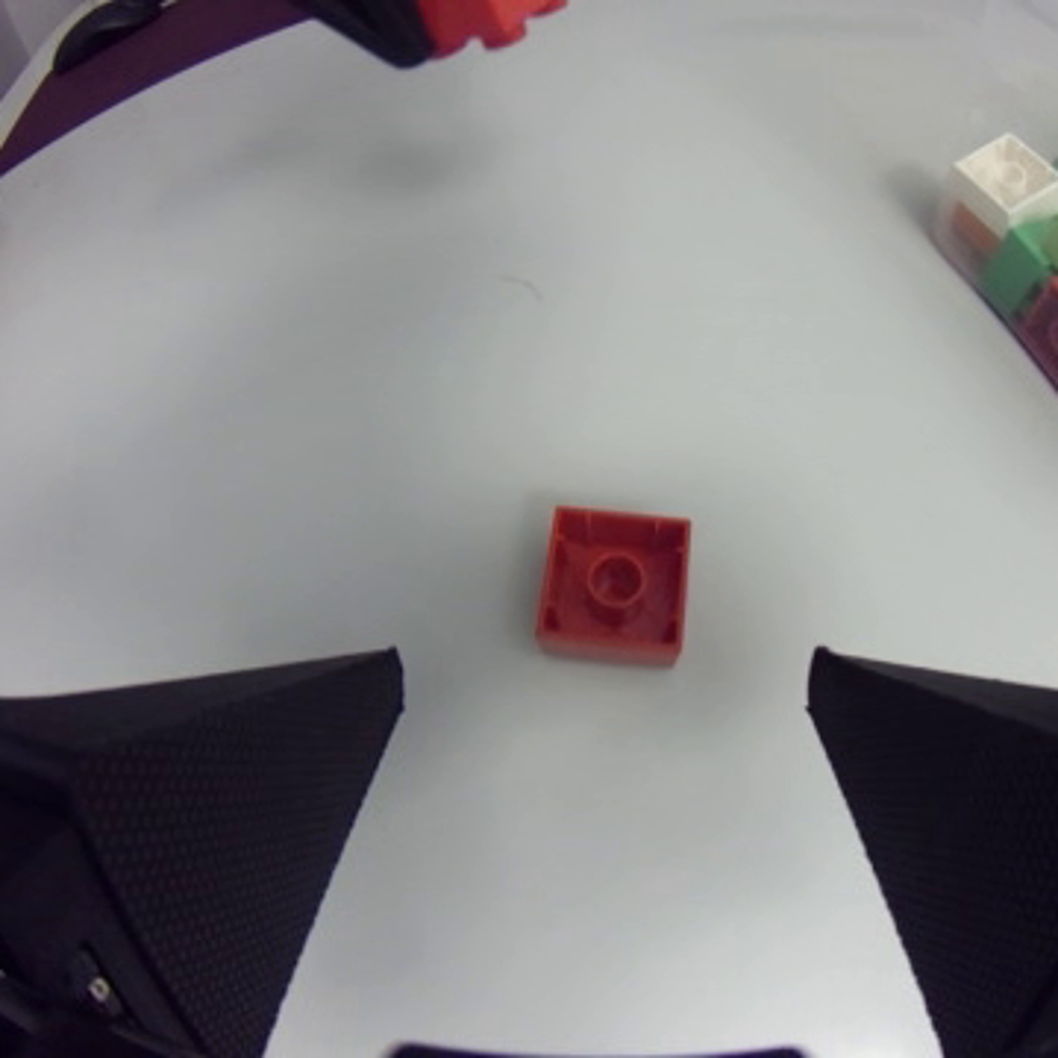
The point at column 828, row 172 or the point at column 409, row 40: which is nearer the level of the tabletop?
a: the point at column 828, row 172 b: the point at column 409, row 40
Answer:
a
